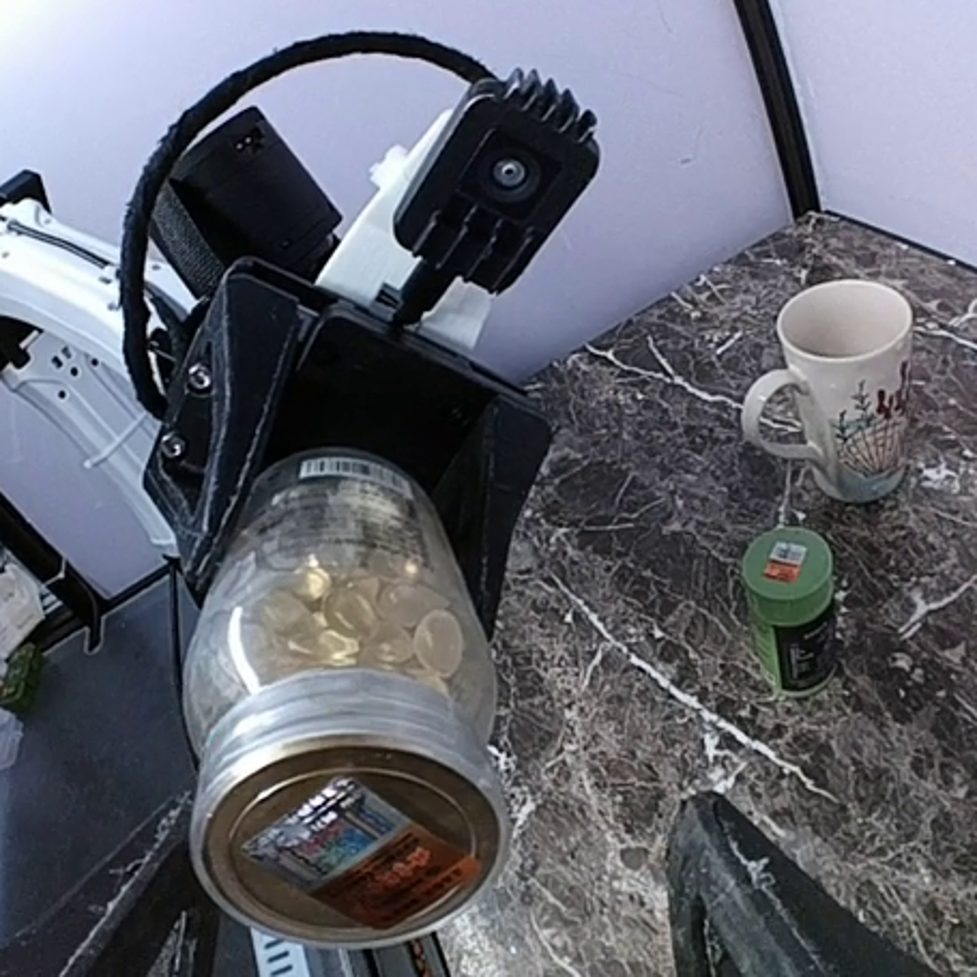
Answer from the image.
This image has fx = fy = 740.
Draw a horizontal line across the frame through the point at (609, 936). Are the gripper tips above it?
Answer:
yes
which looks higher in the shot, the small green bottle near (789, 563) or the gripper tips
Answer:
the small green bottle near (789, 563)
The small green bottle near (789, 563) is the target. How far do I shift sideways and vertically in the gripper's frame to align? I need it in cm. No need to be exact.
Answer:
right: 18 centimetres, down: 11 centimetres
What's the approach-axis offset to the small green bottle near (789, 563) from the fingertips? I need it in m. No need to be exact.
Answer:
about 0.24 metres
